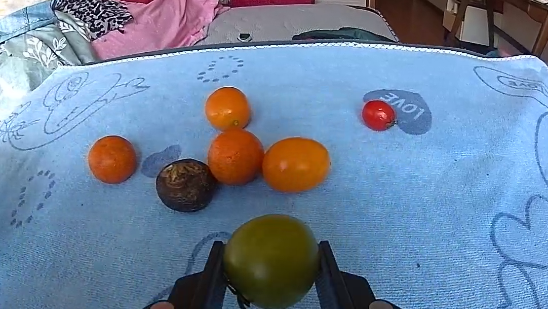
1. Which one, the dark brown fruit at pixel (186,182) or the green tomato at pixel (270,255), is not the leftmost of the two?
the green tomato
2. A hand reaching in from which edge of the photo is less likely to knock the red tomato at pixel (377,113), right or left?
left
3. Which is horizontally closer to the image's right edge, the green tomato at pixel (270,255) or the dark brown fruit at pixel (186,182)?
the green tomato
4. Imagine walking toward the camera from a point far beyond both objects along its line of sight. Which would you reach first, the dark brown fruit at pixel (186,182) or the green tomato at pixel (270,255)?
the dark brown fruit
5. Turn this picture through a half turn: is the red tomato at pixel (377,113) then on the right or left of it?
left
